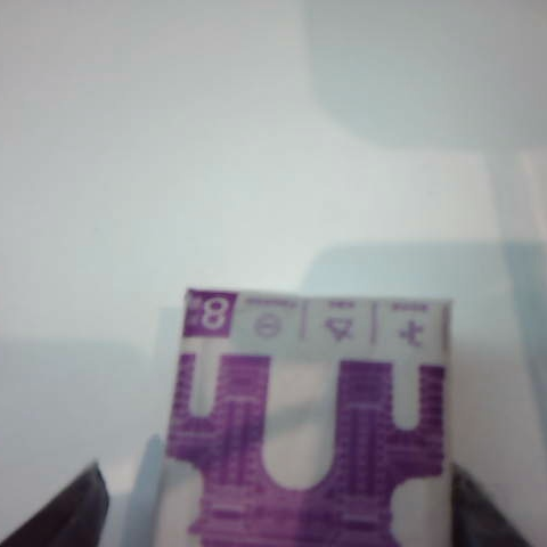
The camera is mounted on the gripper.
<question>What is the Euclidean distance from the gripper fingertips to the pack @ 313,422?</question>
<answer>0.6 in</answer>
